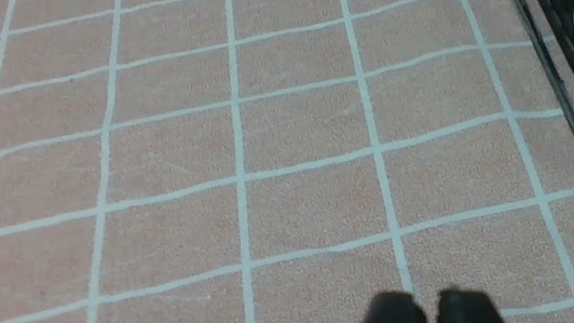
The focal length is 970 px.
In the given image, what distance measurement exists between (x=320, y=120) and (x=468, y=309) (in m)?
0.250

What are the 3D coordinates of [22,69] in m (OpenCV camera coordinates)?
(-0.108, -0.038, 0.419)

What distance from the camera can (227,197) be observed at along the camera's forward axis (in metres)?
0.337

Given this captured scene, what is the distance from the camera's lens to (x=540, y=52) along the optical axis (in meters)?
0.352

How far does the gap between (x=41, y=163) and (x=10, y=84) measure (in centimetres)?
5.7

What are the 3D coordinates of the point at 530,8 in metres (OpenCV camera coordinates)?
(0.096, -0.061, 0.375)

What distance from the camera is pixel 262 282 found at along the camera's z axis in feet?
1.003

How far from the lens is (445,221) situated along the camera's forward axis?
12.03 inches

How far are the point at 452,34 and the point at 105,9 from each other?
0.158m

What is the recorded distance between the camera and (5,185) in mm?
367

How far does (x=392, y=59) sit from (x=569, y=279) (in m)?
0.126

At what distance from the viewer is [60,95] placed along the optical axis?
40.1 cm

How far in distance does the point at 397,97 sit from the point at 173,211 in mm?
89

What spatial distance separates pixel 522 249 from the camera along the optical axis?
0.954 ft

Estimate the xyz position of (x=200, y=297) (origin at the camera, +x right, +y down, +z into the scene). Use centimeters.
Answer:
(-2.6, 4.2, 30.7)

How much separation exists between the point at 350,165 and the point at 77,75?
0.441ft

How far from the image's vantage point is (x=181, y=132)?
368mm

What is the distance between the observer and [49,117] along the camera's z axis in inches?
15.42
